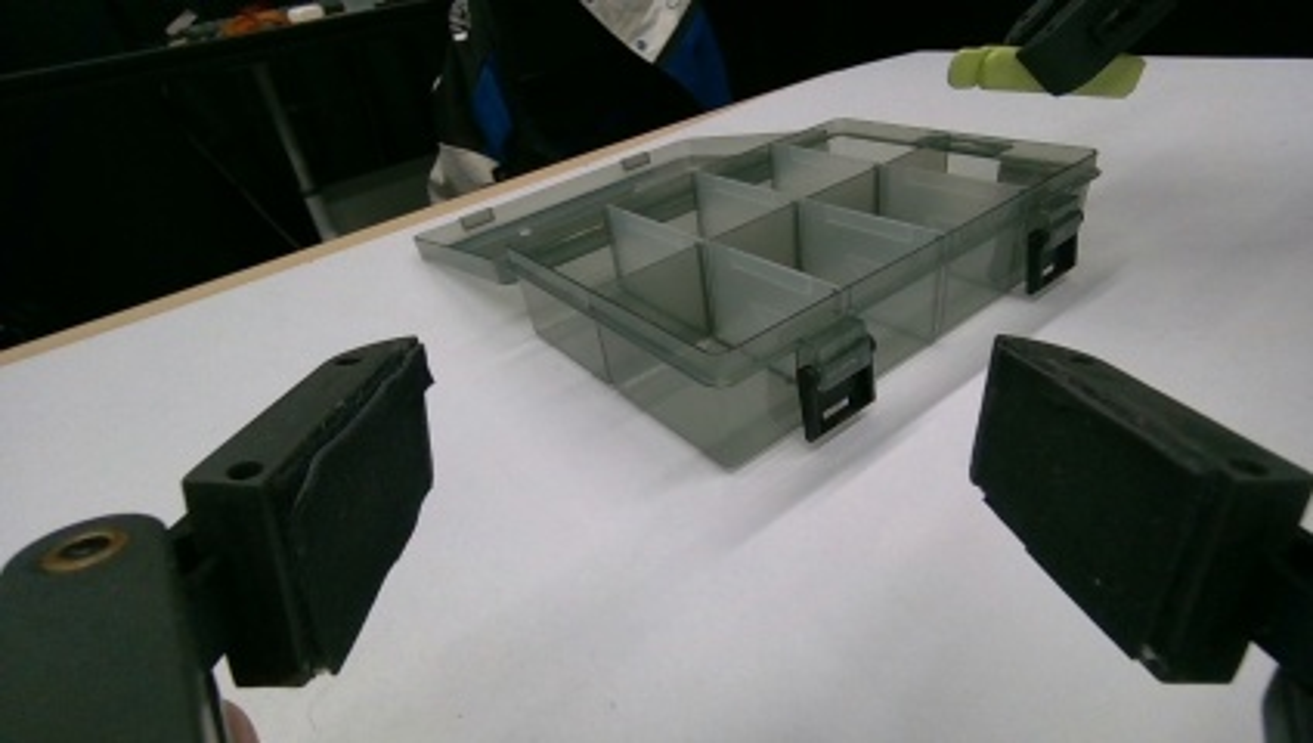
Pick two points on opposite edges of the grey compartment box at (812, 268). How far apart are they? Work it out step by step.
Physical size ≈ 21.6 cm
Edges: (560, 352), (1098, 173)
Size in pixels = sqrt((1098 - 560)^2 + (352 - 173)^2) = 567 px
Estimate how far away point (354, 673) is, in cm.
15.7
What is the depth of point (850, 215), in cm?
24.1
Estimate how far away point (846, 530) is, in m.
0.17
